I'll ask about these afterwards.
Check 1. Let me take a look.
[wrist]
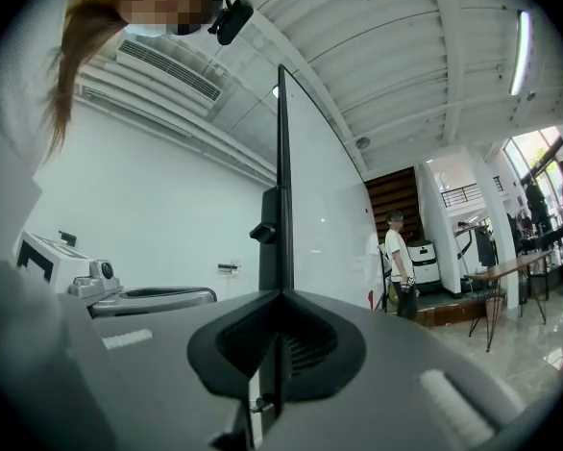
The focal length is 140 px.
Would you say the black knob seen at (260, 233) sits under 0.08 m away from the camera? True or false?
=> False.
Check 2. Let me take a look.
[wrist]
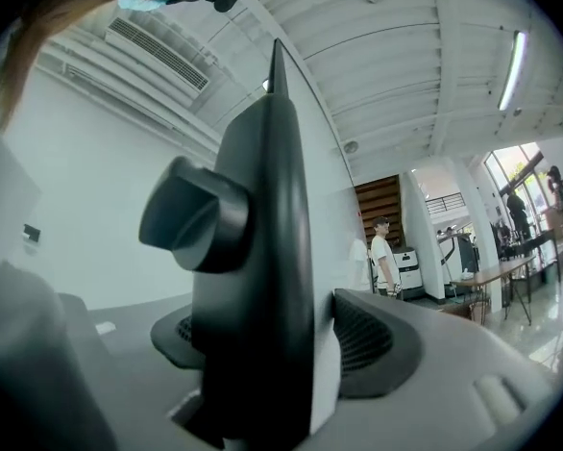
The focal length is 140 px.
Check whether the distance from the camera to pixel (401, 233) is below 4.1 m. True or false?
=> True.
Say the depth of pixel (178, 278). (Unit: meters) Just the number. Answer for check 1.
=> 1.23
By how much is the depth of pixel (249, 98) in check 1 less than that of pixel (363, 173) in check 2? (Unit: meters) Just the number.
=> 0.97
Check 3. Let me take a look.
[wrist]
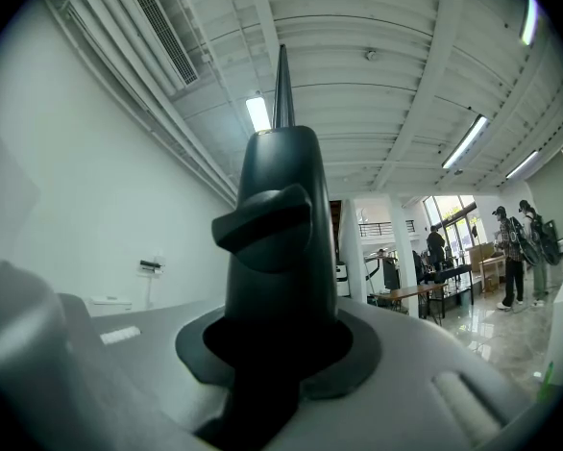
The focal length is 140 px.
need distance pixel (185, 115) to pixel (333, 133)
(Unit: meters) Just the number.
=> 1.92
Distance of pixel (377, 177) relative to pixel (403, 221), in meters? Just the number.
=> 1.00
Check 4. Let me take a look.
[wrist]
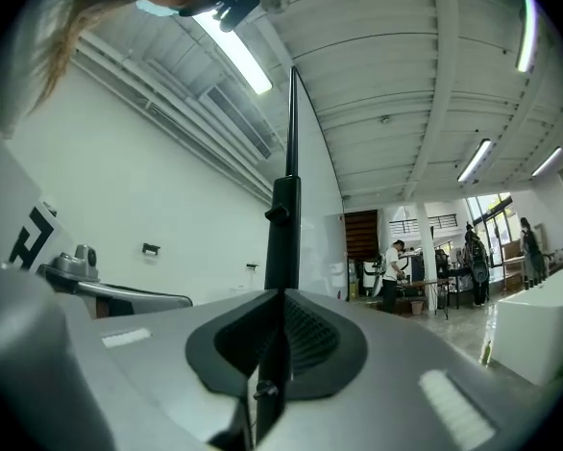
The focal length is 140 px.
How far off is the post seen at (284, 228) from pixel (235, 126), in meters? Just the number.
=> 1.87
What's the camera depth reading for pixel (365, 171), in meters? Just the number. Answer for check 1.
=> 2.30
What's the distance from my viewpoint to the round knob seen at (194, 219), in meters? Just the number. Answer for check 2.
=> 0.06
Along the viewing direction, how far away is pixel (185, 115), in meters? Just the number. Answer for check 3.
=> 1.32
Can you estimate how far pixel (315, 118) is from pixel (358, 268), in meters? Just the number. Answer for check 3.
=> 2.51
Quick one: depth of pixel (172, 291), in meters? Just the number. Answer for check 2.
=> 1.12
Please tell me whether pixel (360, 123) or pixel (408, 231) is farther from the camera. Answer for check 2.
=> pixel (408, 231)
